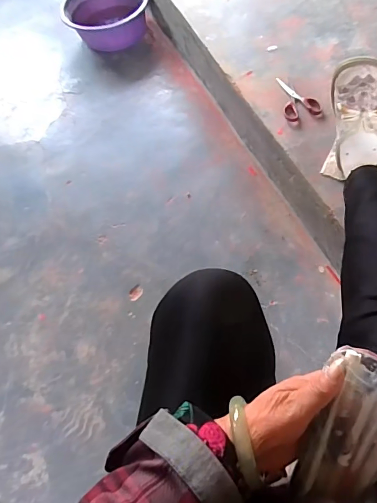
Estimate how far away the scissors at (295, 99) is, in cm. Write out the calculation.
Edge pixels: (280, 78), (292, 125)
Real size parallel to the image plane: about 11.2 cm
Apparent size = sqrt((292 - 280)^2 + (125 - 78)^2) = 49 px
Focal length: about 400 px
Distance = focal length * real size / apparent size = 400 * 11.2 / 49 = 91.4 cm
